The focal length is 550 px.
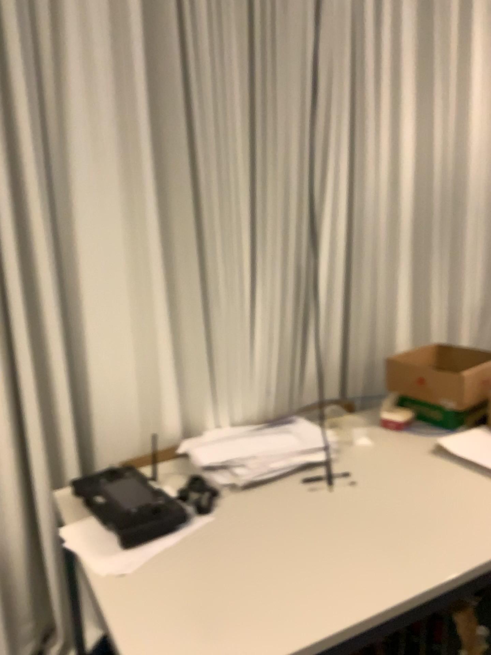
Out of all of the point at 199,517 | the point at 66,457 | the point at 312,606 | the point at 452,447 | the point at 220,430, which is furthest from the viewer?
the point at 220,430

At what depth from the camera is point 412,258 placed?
2.25 metres

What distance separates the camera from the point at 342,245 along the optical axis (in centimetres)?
206

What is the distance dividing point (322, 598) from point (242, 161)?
1284 millimetres

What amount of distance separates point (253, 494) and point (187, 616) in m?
0.45

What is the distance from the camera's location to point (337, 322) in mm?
2125

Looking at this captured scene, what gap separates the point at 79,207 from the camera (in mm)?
1571

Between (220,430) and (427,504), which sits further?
(220,430)

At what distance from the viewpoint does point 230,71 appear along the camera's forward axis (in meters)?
1.69

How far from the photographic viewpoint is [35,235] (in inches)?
58.6

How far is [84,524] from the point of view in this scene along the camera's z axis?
130 cm

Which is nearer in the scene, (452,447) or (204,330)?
(452,447)

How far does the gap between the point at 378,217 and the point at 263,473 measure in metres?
1.13

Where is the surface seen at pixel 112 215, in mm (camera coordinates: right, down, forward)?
(-403, -333, 1664)

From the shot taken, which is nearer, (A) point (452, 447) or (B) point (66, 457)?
(A) point (452, 447)

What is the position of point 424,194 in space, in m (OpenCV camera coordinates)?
(0.72, -0.53, 2.23)

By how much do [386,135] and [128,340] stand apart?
122 cm

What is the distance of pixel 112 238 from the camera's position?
1674 mm

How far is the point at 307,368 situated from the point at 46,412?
0.94 metres

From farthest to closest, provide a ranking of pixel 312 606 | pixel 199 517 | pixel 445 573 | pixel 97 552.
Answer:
pixel 199 517
pixel 97 552
pixel 445 573
pixel 312 606

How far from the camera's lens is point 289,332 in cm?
201

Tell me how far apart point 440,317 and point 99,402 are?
1.49m

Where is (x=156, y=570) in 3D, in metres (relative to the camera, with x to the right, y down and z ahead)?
(-0.19, 0.50, 1.14)
